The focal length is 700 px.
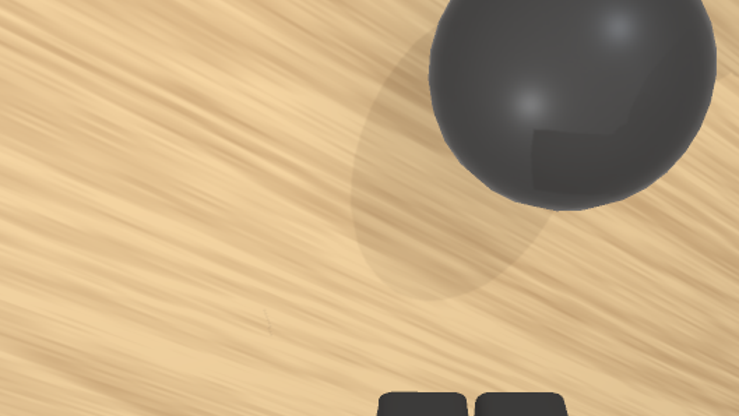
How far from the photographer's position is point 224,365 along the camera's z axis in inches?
7.19

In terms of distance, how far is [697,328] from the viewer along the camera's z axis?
0.213 meters

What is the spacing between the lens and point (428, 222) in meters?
0.181

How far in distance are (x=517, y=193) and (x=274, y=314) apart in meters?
0.075

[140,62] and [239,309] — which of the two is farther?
[239,309]

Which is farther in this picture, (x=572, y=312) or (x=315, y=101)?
(x=572, y=312)

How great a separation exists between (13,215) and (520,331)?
0.133 metres

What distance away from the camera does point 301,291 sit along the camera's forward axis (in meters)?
0.180

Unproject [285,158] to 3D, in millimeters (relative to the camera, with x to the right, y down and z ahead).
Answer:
(-20, -12, 167)

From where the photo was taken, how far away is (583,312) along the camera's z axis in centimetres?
20.2

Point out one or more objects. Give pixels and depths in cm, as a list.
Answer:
- ball (572,74): 11.7 cm

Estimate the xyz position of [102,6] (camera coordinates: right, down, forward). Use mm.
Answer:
(-56, -42, 148)

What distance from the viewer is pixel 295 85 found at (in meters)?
0.162

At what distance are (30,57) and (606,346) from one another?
0.557ft

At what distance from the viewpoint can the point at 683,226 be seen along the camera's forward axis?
0.653 feet

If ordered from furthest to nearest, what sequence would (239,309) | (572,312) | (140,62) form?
(572,312), (239,309), (140,62)

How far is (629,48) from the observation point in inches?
4.58

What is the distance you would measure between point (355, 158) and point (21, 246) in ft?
0.258
